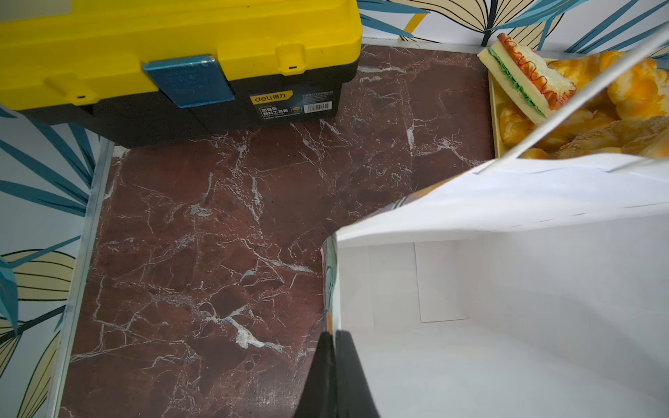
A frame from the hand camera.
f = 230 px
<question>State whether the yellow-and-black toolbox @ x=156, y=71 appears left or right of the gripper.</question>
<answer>left</answer>
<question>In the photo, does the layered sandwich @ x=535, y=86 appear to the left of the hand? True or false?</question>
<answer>False.</answer>
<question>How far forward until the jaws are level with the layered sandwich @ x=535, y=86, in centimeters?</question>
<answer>32</answer>
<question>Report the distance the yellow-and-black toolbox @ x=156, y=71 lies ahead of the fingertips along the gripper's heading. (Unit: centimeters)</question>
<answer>19</answer>
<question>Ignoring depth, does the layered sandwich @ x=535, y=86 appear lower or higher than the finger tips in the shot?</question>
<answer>Higher.</answer>
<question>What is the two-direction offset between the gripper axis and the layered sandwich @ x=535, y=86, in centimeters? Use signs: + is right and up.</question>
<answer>30, 8</answer>
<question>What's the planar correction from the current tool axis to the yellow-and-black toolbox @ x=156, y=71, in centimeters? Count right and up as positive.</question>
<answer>-17, 10</answer>
